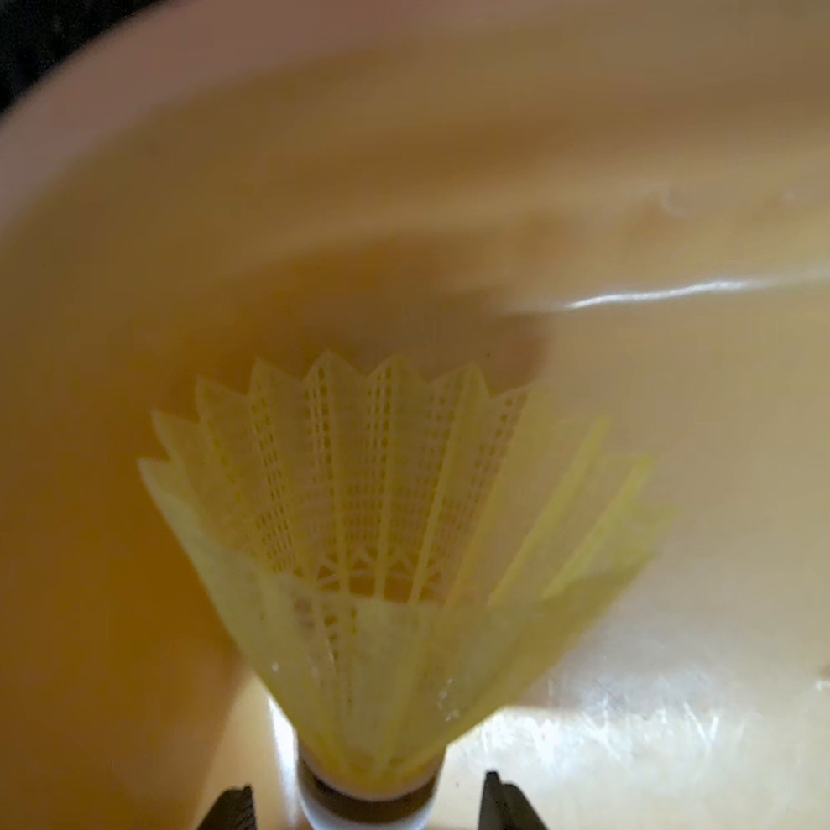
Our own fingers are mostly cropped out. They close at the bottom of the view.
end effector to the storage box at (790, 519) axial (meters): 0.02
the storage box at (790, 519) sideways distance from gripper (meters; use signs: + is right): 0.07
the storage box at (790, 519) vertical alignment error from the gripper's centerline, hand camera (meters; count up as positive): 0.04
